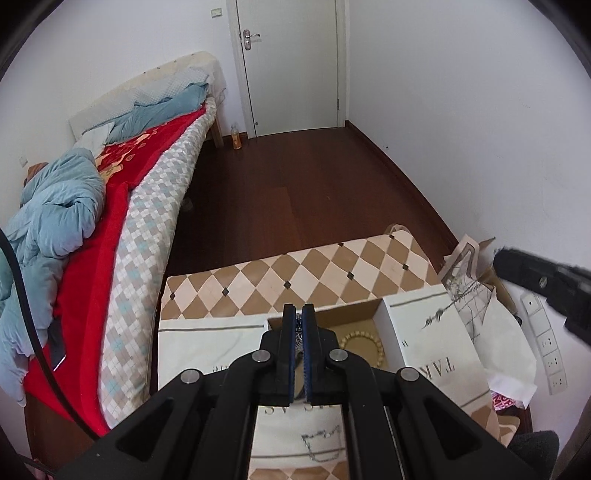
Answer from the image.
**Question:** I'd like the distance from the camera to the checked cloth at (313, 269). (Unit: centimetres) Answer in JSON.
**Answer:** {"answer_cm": 44.1}

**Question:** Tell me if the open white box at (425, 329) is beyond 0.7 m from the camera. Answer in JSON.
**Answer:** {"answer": false}

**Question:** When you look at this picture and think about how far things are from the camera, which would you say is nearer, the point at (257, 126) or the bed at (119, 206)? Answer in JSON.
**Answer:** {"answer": "bed at (119, 206)"}

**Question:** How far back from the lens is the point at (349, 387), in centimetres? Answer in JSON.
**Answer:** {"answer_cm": 6.1}

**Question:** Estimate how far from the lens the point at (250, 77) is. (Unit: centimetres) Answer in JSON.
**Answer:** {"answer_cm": 154.3}

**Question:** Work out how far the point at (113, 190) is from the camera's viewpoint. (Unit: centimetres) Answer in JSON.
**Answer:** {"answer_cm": 60.1}

